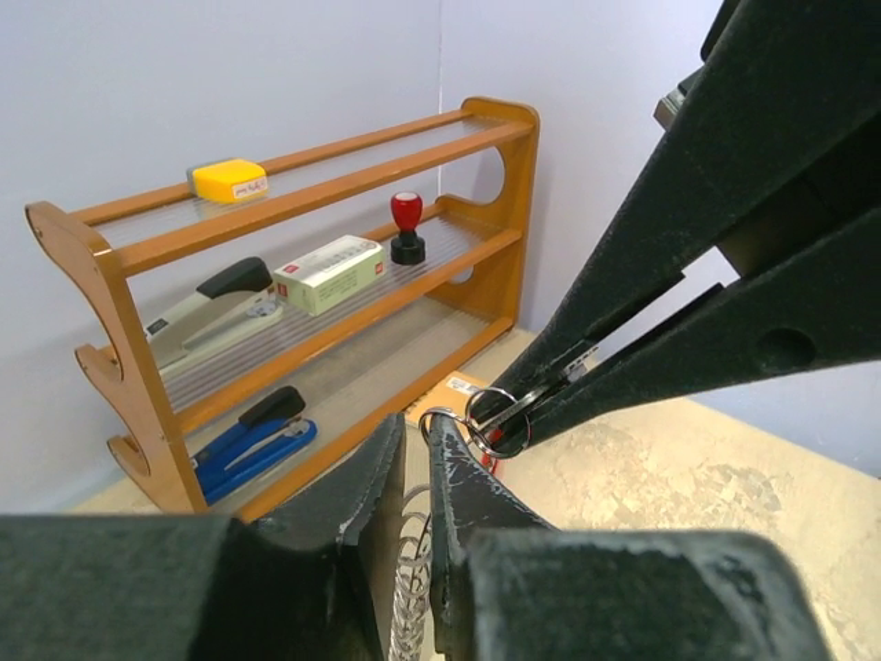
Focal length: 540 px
1. fingertips to the yellow block at pixel column 237, row 179 under 13 centimeters?
[a] No
[b] Yes
a
2. Check whether the stapler at pixel column 234, row 303 lies right of the TCP.
[a] No
[b] Yes
a
3. Determine the axial distance between the fingertips and the stapler at pixel column 234, row 303.
[a] 26.4 centimeters
[b] 16.2 centimeters
a
